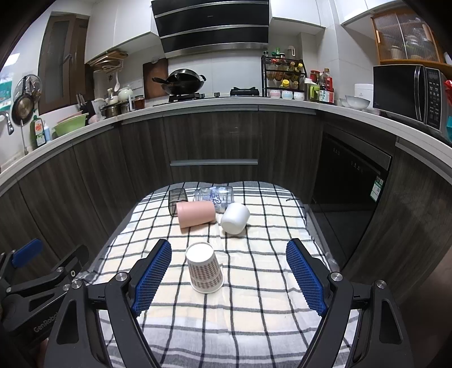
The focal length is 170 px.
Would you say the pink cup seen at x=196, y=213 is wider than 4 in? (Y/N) N.
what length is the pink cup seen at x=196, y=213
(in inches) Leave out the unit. 4
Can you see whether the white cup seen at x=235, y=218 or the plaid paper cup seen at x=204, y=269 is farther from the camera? white cup
